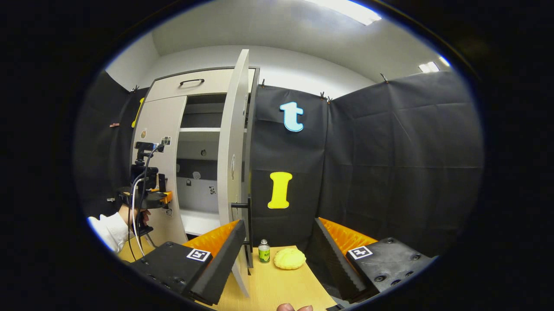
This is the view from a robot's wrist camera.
Seen from the camera, point (x=334, y=156) lies at a depth of 90.9 cm.
From the lens, point (x=285, y=249) is about 54.5 cm away.
Along the camera's viewing axis, point (x=364, y=181) is 68.1 cm out.
In camera coordinates, point (x=352, y=224) has a depth of 66.3 cm.
The depth of point (x=294, y=153) is 88.1 cm.
The depth of point (x=278, y=145) is 85.3 cm.
Point (x=286, y=95) has a depth from the camera of 93.1 cm.
